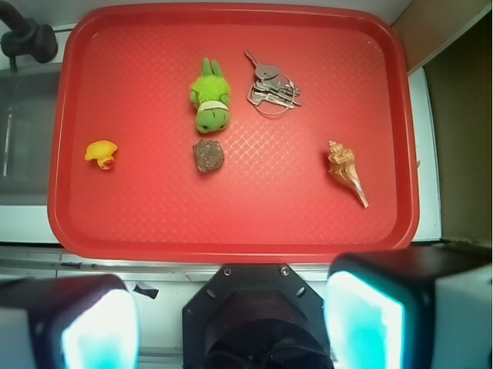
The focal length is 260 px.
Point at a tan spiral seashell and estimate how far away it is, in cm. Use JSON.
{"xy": [346, 171], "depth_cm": 26.9}
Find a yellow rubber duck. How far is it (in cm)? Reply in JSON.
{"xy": [102, 152], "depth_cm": 26.9}
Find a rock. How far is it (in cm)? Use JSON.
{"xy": [209, 154], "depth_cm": 26.1}
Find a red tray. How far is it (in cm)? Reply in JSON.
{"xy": [232, 231], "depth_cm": 28.3}
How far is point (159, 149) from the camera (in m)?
0.29
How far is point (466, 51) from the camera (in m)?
0.24
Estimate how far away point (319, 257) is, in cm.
27.1
